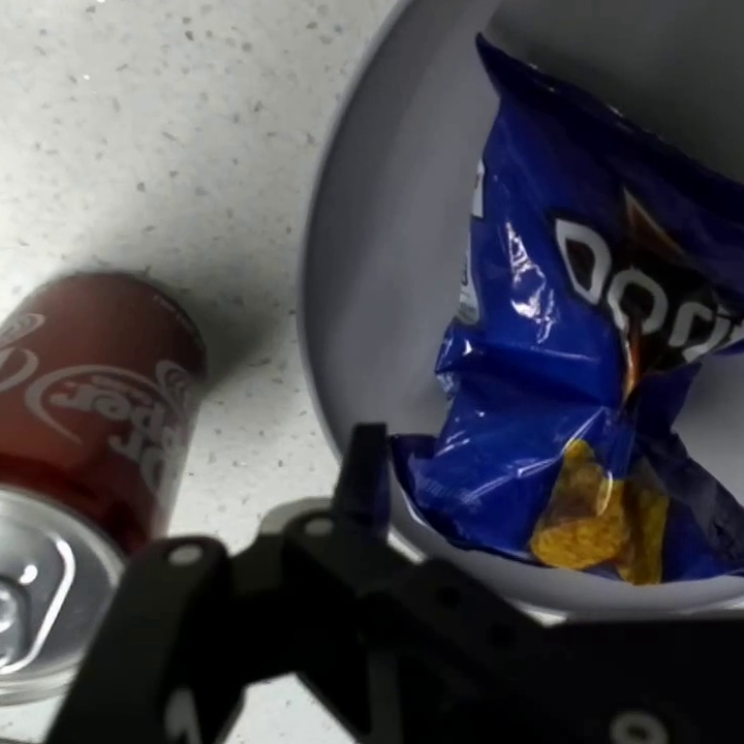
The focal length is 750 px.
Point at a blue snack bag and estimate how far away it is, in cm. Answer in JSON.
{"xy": [643, 270], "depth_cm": 17.3}
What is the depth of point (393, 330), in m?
0.235
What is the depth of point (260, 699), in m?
0.305
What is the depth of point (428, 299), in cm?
23.5
